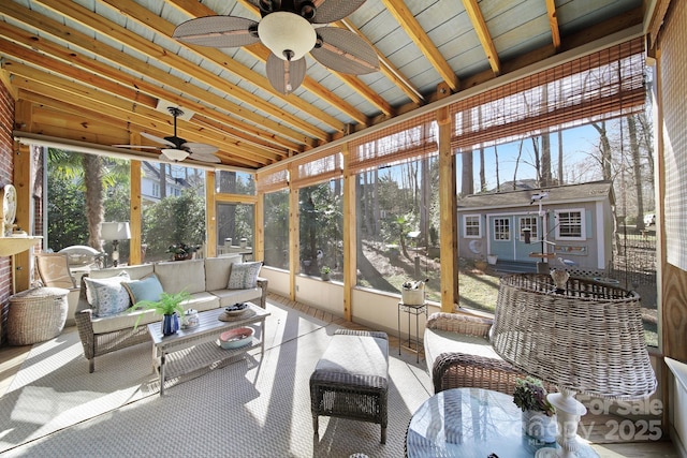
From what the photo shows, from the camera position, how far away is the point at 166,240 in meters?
4.93

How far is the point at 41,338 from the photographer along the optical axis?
123 inches

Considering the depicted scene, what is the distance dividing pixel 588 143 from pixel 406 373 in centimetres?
250

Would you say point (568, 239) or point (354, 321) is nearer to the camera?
point (568, 239)

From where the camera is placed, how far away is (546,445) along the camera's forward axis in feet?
3.55

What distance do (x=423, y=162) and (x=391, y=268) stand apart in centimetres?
145

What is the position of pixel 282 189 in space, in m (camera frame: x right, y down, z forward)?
(-1.25, -0.82, 5.45)

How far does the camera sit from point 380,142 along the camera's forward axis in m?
3.49

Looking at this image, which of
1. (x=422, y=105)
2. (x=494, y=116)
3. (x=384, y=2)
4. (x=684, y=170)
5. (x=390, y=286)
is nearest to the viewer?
(x=684, y=170)

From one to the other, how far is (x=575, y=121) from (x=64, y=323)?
6086 mm

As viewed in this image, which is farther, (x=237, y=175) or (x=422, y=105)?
(x=237, y=175)

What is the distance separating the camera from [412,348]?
3.04m

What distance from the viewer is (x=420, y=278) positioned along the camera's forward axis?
10.8ft

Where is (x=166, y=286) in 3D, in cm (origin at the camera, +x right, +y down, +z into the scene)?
(-241, 79, 361)

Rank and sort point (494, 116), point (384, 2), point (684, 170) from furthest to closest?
point (494, 116) → point (384, 2) → point (684, 170)

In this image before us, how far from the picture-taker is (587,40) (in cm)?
203

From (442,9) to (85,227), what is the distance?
5477 mm

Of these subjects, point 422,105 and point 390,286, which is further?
point 390,286

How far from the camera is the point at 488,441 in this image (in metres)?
1.13

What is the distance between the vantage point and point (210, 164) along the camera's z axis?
5.31m

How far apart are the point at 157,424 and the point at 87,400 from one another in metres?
0.77

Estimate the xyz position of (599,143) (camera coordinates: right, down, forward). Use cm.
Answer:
(199, -67, 206)

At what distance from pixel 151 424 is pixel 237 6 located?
3086 millimetres
